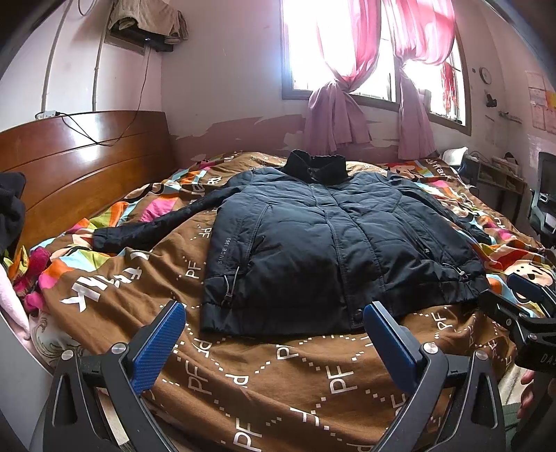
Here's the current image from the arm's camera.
Q: ok so the spot at pixel 365,404 and the spot at pixel 312,111, which one is further away from the camera in this shot
A: the spot at pixel 312,111
Q: How far is the spot at pixel 237,138 from where the picture was taken?
A: 1.437 meters
Q: Which sits further from the lens, the spot at pixel 145,243 or the spot at pixel 100,302?
A: the spot at pixel 145,243
Q: Camera distance of the spot at pixel 382,103?
A: 1.211 meters
Q: How far back from the lens is the spot at pixel 218,274?
A: 0.328 meters
Q: Measure how far the spot at pixel 145,243 and the spot at pixel 100,302 are from each other.
A: 0.290 meters
